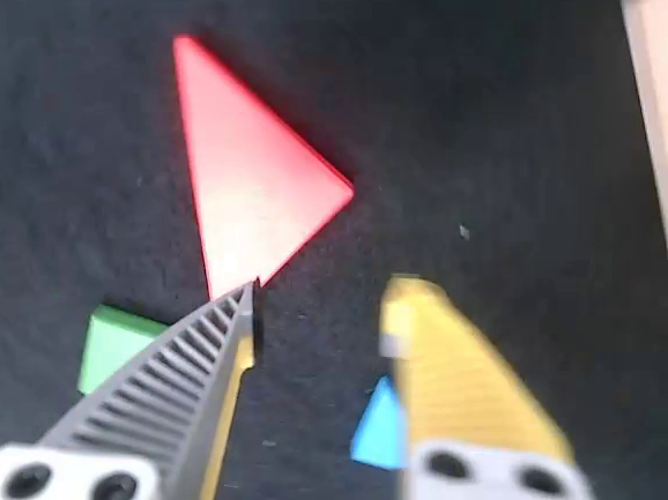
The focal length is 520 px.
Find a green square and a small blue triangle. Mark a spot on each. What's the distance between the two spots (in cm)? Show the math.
Green square: at (119, 335), depth: about 18.3 cm
Small blue triangle: at (379, 441), depth: about 18.8 cm
Offset across the image: about 9.9 cm
Depth offset = 18.8 - 18.3 = 0.5 cm
Total distance = sqrt(offset across the image^2 + depth offset^2) = sqrt(9.9^2 + 0.5^2) = 9.9 cm
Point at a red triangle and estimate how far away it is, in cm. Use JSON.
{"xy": [266, 191], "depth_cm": 16.2}
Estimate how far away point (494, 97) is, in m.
0.148
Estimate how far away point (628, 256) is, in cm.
16.3
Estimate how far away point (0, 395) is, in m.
0.203
